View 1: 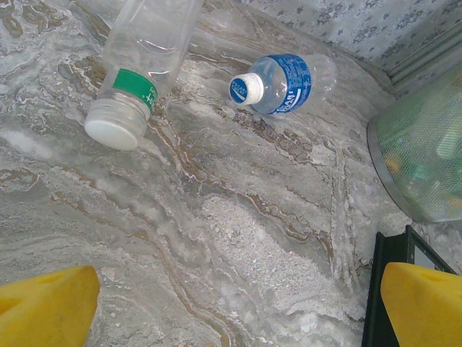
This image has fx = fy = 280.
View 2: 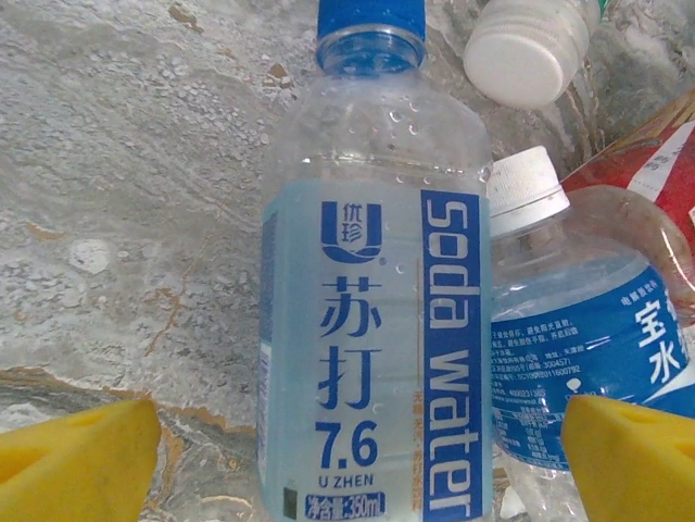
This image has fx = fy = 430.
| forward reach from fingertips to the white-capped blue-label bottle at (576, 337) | 0.021m. |
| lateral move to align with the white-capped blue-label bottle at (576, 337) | Right: 0.055m. |
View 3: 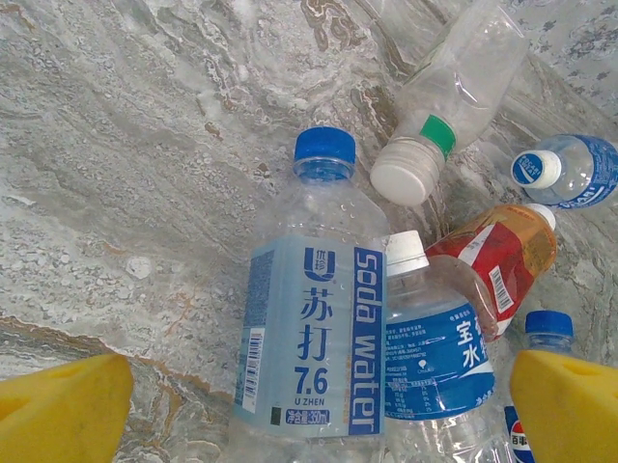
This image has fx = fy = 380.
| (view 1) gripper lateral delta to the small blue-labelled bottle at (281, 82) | Right: 0.044m. |
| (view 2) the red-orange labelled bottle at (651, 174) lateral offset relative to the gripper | Right: 0.090m. |
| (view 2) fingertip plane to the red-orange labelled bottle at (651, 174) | 0.060m. |
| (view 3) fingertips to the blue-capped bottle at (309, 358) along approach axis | 0.040m. |
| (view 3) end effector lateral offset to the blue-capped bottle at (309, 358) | Left: 0.003m. |
